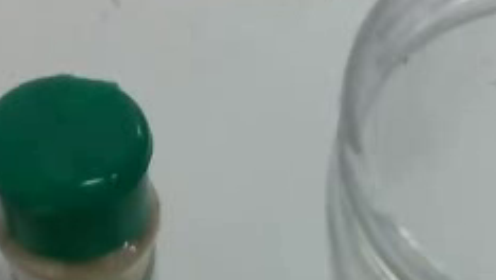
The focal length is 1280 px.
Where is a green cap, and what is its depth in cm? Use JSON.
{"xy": [66, 145], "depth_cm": 26.8}
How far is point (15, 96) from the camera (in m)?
0.275
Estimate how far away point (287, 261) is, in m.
0.378
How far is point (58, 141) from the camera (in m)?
0.268
